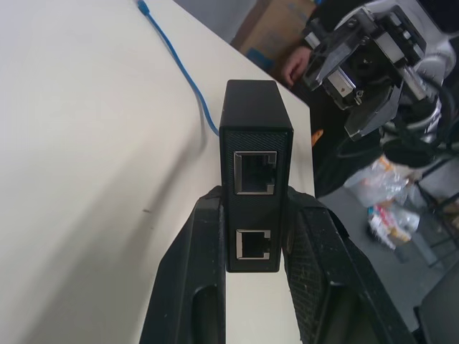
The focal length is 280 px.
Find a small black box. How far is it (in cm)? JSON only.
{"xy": [254, 185], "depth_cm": 8.1}
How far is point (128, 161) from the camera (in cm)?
23.9
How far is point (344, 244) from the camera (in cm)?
6.7
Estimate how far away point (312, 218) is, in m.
0.071
